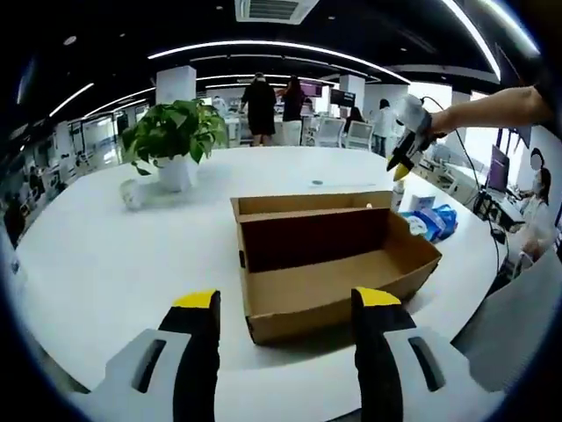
Which of the lid at <307, 204> and the brown cardboard shoe box at <338, 264> is the camera farther from?
Answer: the lid
Which of the potted plant at <176, 136> and point <304, 69> is the camera farther from?
Answer: point <304, 69>
Which of point <378, 296> and point <219, 120> is the camera farther from?
Answer: point <219, 120>
Which of point <214, 312> and point <230, 95> is the camera farther from?
Answer: point <230, 95>
Which of point <263, 235> and point <389, 288> is the camera farther from?
Answer: point <263, 235>
